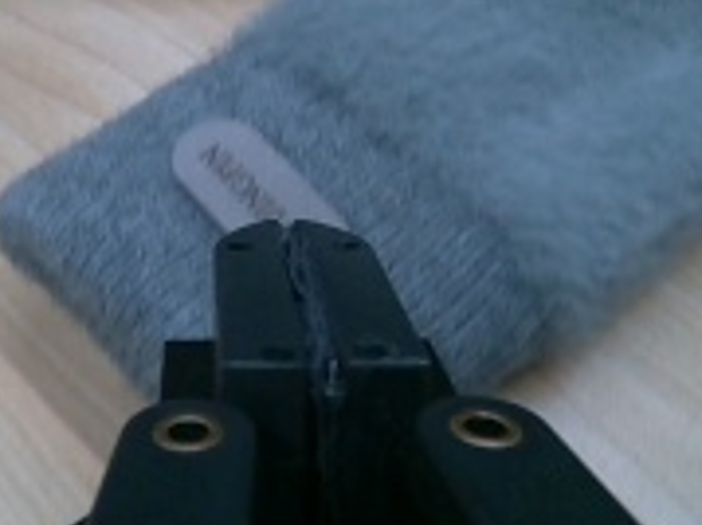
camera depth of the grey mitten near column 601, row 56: 167 millimetres
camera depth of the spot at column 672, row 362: 166 millimetres
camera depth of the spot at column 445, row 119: 153 millimetres
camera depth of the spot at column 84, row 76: 198 millimetres
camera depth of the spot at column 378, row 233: 143 millimetres
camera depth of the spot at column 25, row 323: 163 millimetres
